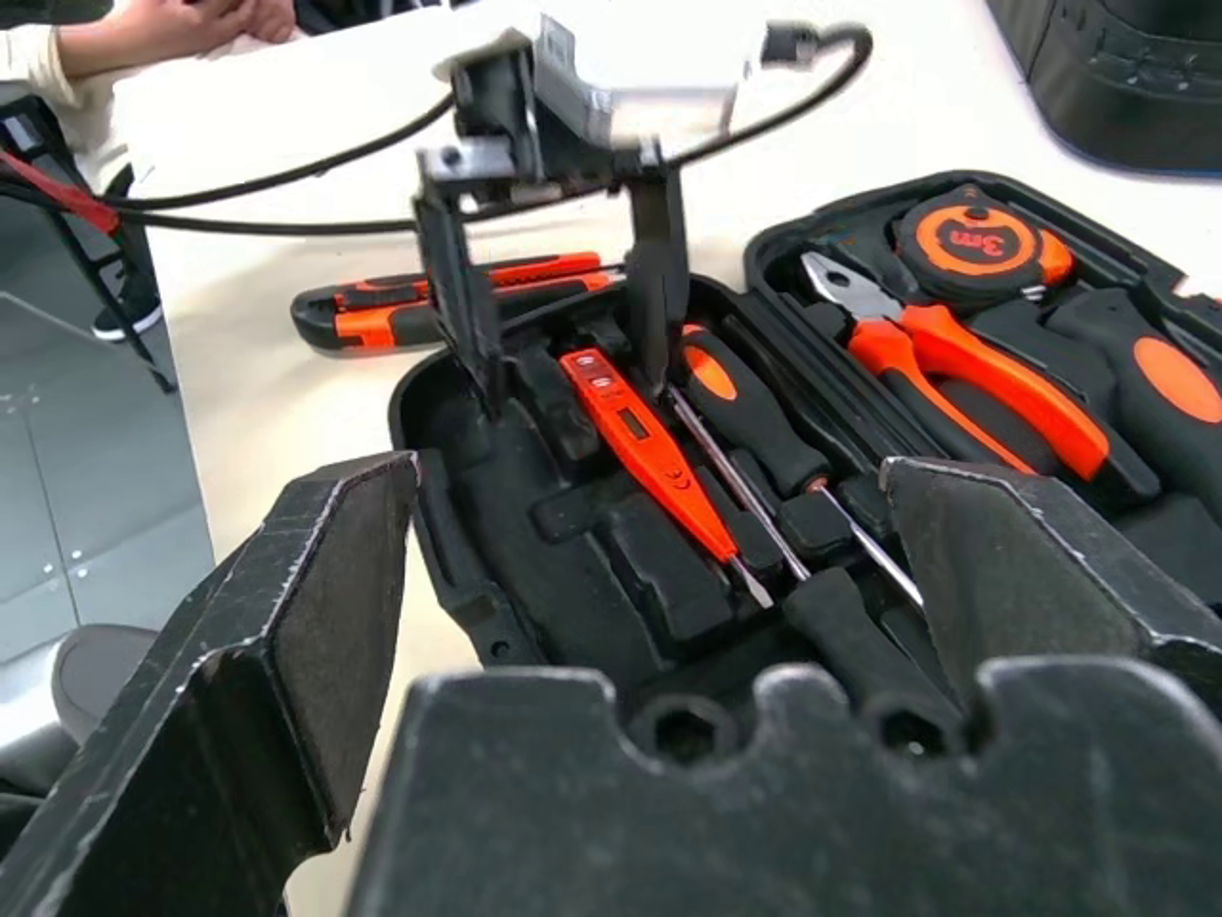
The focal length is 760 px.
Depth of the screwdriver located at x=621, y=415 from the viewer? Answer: 26.1 cm
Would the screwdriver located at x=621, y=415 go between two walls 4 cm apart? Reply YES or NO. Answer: YES
